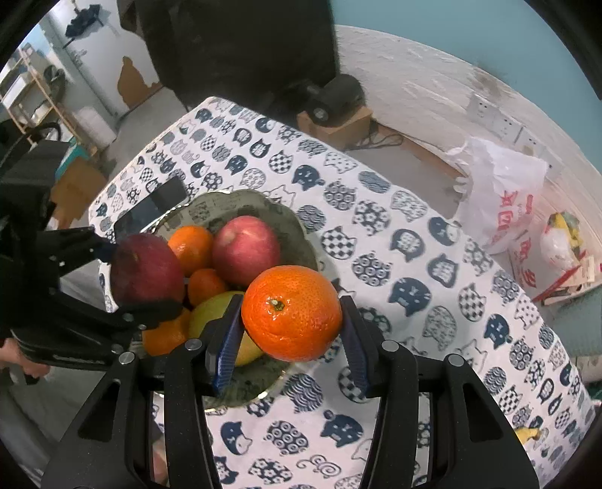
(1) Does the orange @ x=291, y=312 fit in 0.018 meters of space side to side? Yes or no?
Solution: No
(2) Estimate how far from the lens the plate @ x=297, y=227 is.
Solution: Approx. 0.227 meters
